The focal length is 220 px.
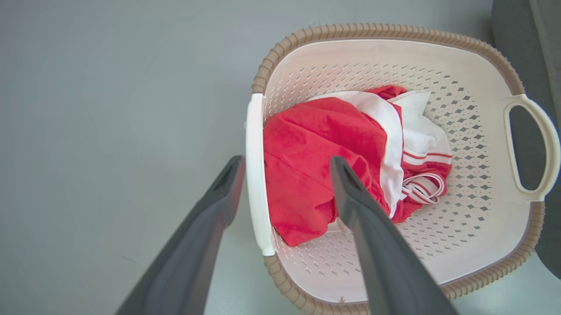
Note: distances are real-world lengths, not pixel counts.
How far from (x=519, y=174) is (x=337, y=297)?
219mm

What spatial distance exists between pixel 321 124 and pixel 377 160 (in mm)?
73

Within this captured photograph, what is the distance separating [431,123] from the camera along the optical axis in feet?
0.920

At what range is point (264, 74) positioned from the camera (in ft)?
0.514

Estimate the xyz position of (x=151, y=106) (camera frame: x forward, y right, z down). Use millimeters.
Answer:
(268, -164, -56)

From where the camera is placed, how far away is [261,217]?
0.124 meters

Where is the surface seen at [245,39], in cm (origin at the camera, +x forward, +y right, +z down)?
(30.1, -4.9, -15.8)

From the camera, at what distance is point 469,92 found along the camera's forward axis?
0.236 metres

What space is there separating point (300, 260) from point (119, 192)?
0.227 metres

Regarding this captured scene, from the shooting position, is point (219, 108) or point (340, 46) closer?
point (340, 46)

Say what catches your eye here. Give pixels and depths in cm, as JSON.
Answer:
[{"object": "laundry basket", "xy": [373, 74], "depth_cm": 24.9}]

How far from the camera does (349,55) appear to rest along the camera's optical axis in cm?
21.5

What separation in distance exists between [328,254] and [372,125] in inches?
5.50

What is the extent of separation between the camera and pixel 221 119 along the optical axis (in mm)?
285

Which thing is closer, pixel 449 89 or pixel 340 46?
pixel 340 46

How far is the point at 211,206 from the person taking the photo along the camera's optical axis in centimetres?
7.5

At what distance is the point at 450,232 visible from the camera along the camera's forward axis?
0.228 meters
